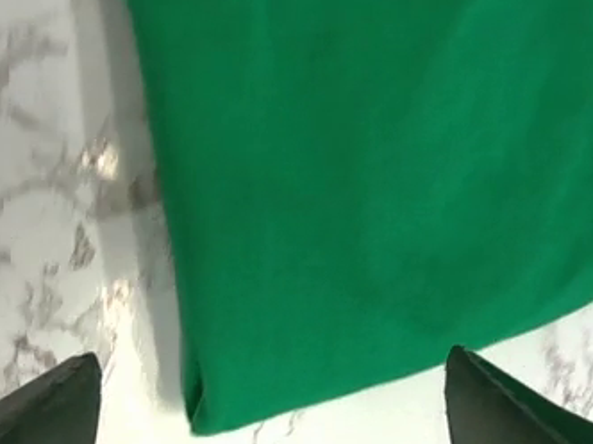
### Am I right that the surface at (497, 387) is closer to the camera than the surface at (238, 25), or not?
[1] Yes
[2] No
[1] Yes

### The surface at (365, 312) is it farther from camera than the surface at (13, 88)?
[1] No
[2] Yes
[2] Yes

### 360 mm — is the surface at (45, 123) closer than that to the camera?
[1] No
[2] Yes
[2] Yes

